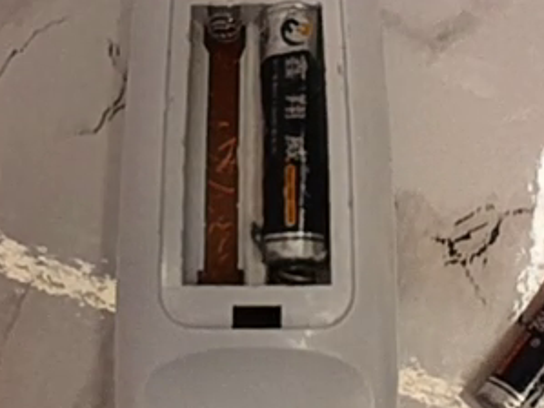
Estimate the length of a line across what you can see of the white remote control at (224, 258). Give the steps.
True size ≈ 4.3 cm
Endpoints: (117, 258), (395, 258)
Apparent size = 395 - 117 = 278 px
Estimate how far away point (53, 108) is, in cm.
11.7
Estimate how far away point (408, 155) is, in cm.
11.2
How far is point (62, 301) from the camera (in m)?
0.107
